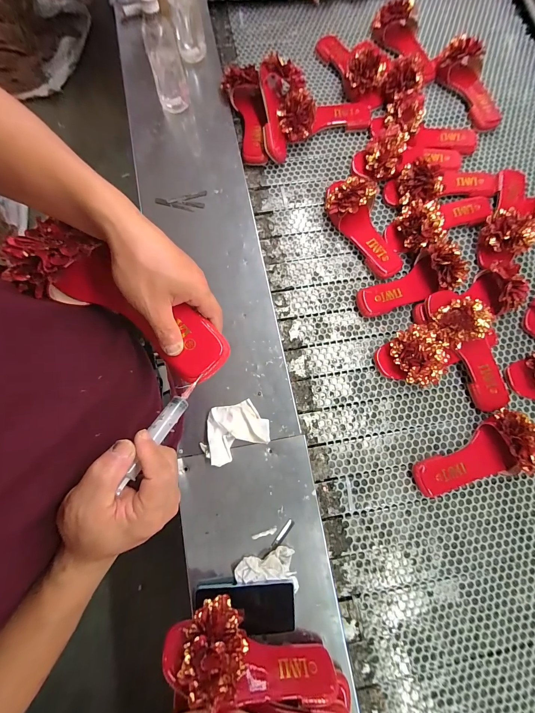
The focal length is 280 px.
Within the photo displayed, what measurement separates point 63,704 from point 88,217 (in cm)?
200.6

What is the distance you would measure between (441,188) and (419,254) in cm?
14.8

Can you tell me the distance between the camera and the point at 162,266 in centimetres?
25.1

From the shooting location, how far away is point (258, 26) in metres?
0.77

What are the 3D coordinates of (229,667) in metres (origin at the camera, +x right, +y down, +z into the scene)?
(-0.049, 0.402, 0.358)

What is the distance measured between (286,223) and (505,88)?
2.306 ft

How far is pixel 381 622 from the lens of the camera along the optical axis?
0.49 metres

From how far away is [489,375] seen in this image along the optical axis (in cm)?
54.2

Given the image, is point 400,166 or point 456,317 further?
point 400,166

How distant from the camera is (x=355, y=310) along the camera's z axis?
599 millimetres

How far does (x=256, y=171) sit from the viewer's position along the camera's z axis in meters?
0.67

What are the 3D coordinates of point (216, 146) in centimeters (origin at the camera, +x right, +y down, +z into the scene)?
(-11.6, -47.6, 62.8)

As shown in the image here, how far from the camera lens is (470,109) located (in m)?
0.69

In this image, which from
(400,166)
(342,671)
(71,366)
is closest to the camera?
(71,366)

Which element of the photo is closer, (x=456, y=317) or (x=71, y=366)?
(x=71, y=366)

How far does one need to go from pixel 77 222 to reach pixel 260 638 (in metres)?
0.62

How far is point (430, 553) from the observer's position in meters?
0.51

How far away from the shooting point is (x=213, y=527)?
0.48m

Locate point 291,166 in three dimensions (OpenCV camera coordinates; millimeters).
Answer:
(57, -457, 665)

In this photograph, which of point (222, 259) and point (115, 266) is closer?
point (115, 266)

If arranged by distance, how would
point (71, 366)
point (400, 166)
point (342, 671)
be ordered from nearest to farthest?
point (71, 366), point (342, 671), point (400, 166)

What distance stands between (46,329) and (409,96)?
33.58 inches

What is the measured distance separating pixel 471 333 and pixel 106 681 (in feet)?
6.35
